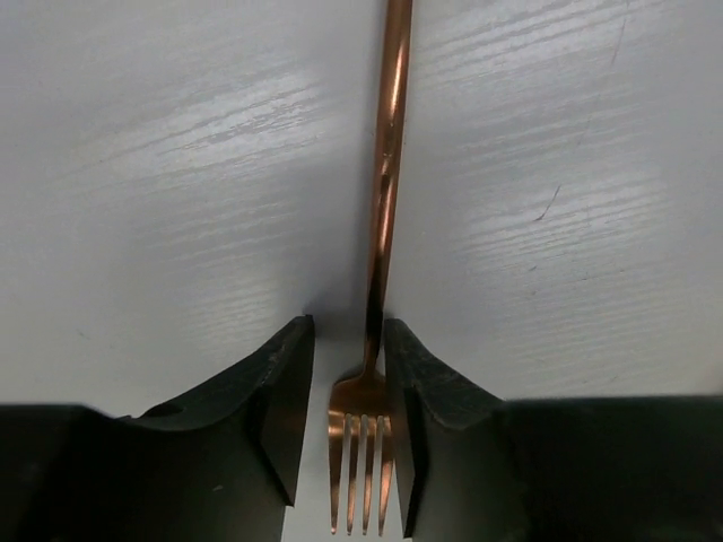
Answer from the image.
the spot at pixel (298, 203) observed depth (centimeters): 13.3
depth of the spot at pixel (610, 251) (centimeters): 13.9
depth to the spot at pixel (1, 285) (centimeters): 14.3
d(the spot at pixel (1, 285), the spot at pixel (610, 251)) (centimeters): 19.7
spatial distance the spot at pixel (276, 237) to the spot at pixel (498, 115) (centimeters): 7.4
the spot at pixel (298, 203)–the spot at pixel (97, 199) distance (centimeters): 6.1
